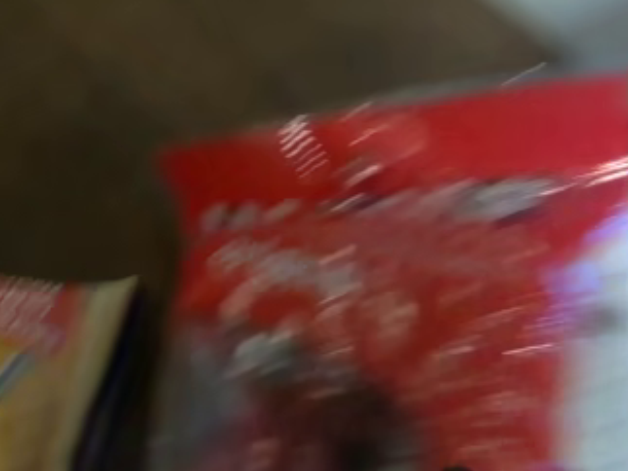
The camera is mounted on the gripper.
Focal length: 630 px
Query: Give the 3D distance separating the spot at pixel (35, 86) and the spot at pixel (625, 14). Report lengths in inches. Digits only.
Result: 8.6
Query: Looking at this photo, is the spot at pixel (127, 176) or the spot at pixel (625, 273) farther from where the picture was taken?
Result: spot at pixel (127, 176)
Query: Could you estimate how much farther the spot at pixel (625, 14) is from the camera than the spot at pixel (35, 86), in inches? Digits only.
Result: 2.6
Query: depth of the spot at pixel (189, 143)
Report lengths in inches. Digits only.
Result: 8.2
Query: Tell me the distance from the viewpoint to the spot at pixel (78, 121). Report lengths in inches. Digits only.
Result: 7.9
